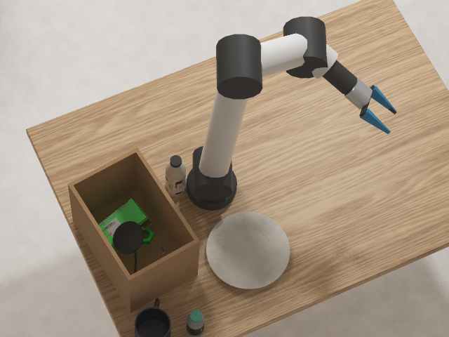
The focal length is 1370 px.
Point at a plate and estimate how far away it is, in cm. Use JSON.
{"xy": [248, 250], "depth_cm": 357.9}
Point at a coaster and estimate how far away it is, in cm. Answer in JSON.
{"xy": [128, 237], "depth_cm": 347.9}
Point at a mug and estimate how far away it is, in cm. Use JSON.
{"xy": [153, 322], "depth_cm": 348.0}
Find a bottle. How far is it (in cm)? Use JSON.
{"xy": [195, 324], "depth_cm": 340.0}
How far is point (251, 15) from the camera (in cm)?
469.2
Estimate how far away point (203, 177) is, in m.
3.520
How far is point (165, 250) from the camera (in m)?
3.570
